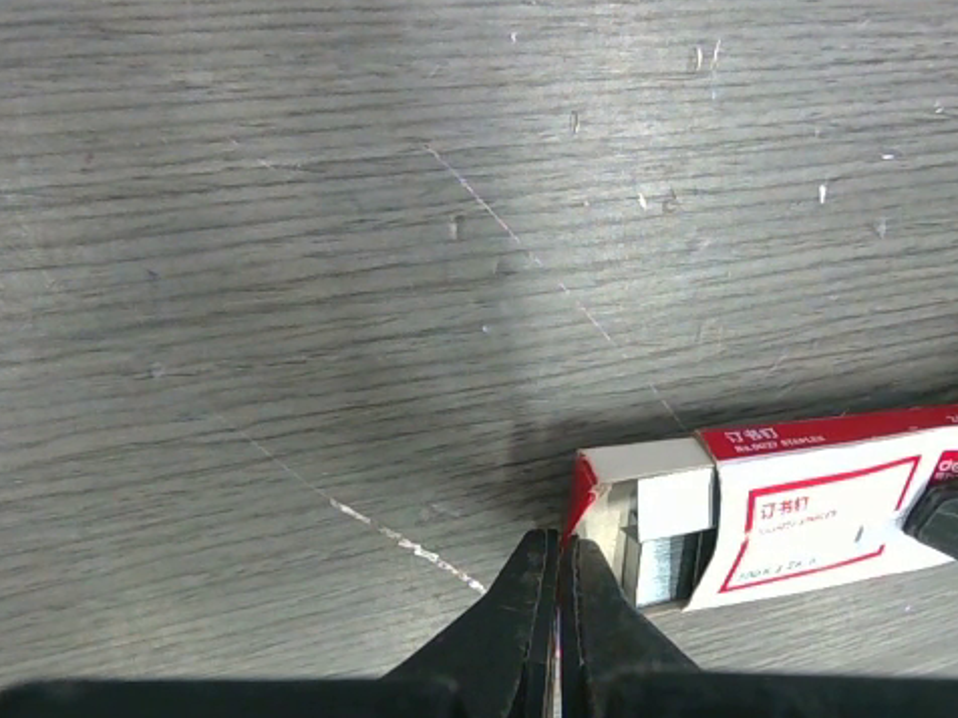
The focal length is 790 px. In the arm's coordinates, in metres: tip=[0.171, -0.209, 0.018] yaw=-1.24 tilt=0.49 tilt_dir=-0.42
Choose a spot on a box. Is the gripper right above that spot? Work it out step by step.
Box: at (731, 515)
Going straight down, the gripper lands at: (538, 525)
Error right in the image ≈ 0.032 m
Error up in the image ≈ 0.007 m
Image right, in the arm's axes = (cos(yaw), sin(yaw)) = (cos(-1.24), sin(-1.24)) = (0.325, -0.946)
Image up, in the arm's axes = (-sin(yaw), cos(yaw)) = (0.946, 0.325)
Move = error right · image right + error up · image up = 0.032 · (0.325, -0.946) + 0.007 · (0.946, 0.325) = (0.017, -0.028) m
Goal = tip + move = (0.171, -0.209) + (0.017, -0.028) = (0.188, -0.237) m
Distance to move = √(0.017² + (-0.028)²) = 0.033 m
Lined up (within 0.02 m)? 0.033 ≥ 0.02, so no
